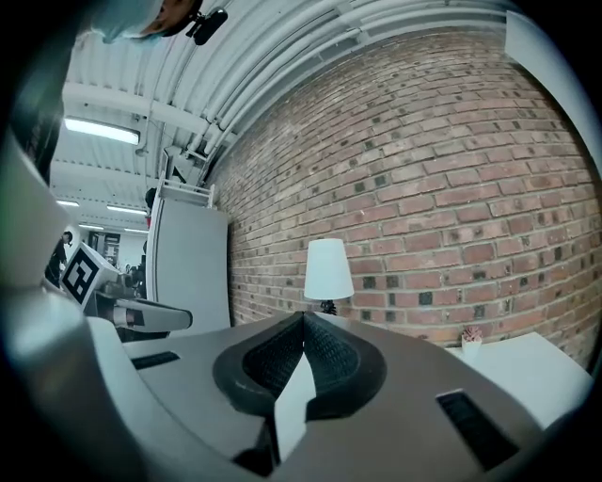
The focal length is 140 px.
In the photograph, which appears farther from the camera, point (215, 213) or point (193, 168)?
point (193, 168)

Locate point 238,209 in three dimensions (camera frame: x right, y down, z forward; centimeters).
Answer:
(-54.8, -26.3, 112.9)

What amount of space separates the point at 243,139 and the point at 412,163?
5.456 ft

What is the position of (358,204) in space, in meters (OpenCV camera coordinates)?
(0.209, -0.134, 0.506)

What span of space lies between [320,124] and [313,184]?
38.0cm

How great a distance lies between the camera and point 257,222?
91.7cm

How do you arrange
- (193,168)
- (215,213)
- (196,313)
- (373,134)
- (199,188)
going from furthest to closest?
(193,168), (199,188), (215,213), (196,313), (373,134)

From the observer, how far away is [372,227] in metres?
0.469

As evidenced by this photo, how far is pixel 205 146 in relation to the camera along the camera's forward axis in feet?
5.436

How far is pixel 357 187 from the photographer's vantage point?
0.512 meters

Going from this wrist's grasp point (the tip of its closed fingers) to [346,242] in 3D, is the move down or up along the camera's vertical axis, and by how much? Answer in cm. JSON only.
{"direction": "up", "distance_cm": 4.6}

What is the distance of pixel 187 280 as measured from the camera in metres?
0.811

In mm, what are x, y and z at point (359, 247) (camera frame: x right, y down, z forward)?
(204, 24, 492)

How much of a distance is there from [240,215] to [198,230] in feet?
1.119

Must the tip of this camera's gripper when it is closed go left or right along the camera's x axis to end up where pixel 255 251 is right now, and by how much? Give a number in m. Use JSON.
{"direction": "left", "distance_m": 0.304}

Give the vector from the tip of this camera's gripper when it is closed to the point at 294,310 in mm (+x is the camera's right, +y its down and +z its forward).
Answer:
(-33, 284, 539)

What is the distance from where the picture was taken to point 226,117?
1.080 meters

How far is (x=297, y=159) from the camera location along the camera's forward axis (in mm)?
737

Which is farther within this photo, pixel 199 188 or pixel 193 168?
pixel 193 168

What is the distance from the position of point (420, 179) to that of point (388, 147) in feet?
0.588

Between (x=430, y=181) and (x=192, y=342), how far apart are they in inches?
23.87

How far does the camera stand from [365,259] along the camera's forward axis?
1.556 feet

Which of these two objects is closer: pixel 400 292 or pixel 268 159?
pixel 400 292

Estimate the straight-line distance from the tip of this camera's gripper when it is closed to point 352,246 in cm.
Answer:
44.7

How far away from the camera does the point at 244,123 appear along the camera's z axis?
1.417 meters

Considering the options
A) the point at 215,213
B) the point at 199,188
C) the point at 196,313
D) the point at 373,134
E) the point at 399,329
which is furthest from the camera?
the point at 199,188

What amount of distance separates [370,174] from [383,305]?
47.5 cm
